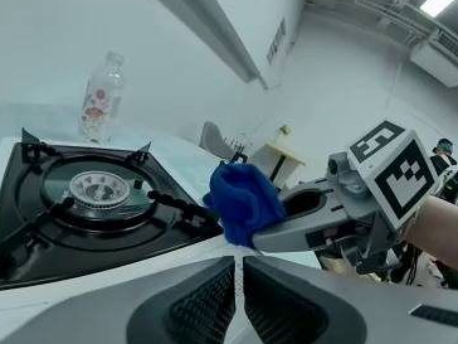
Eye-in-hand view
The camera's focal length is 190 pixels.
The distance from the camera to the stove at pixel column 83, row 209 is 14.8 centimetres.
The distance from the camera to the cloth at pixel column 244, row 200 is 18.4 centimetres.
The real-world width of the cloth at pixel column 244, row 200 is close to 6.6 centimetres.
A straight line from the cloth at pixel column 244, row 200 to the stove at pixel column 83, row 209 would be 15.6 centimetres long.
